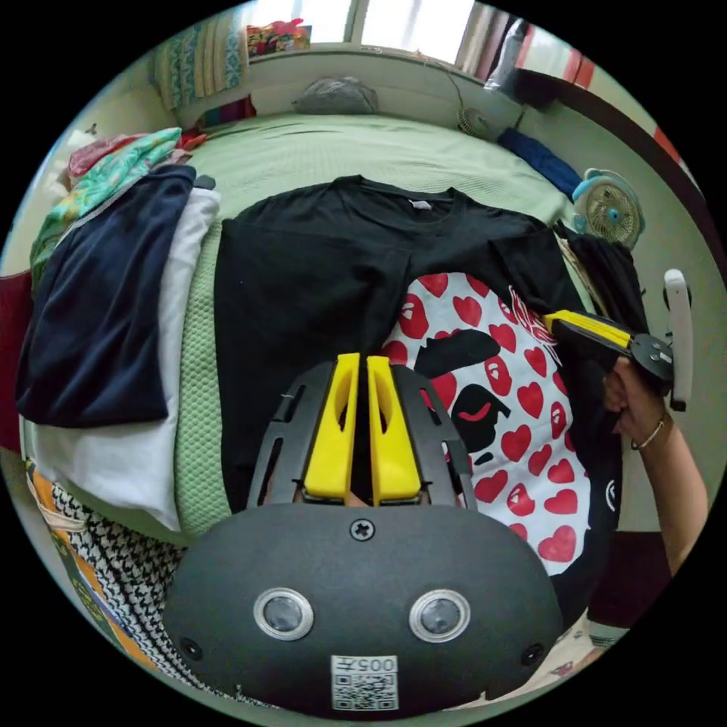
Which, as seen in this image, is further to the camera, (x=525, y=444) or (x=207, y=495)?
(x=525, y=444)

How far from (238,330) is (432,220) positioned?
0.279m

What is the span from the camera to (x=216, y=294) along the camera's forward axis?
0.527 feet

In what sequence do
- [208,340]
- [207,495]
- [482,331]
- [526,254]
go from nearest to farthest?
[207,495] < [208,340] < [482,331] < [526,254]

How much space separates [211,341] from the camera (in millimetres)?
166

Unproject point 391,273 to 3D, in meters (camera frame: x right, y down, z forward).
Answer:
(0.025, -0.095, 0.199)

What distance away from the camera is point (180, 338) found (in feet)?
0.508

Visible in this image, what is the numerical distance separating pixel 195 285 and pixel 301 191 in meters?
0.186

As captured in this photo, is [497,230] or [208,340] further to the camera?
[497,230]

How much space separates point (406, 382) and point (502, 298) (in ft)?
0.694

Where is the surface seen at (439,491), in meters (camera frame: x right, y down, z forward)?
(0.024, 0.041, 0.061)

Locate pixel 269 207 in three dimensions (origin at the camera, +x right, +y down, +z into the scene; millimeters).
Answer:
(-122, -203, 205)

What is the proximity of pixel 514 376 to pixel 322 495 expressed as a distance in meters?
0.215

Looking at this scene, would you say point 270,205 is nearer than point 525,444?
No

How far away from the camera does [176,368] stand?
150mm

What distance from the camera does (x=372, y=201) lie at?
239mm

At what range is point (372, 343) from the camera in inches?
7.11

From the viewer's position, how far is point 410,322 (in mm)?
193

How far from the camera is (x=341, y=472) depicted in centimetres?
6.6

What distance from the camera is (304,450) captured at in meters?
0.071

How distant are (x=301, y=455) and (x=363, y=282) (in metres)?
0.170

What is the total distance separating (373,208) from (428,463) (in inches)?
11.64

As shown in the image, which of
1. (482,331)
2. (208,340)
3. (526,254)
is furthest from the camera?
(526,254)
